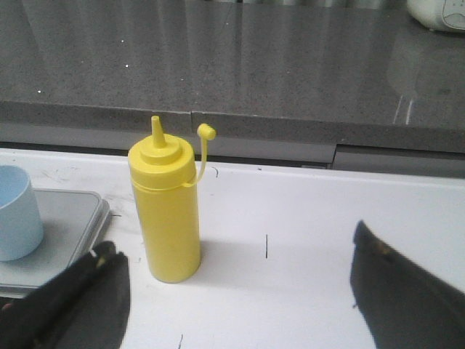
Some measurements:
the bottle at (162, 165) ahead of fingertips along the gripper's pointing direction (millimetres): 196
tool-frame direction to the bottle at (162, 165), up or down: down
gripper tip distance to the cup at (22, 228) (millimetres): 323
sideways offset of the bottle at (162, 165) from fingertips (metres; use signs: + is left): +0.064
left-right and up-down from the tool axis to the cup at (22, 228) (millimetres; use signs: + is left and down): [+212, +113]
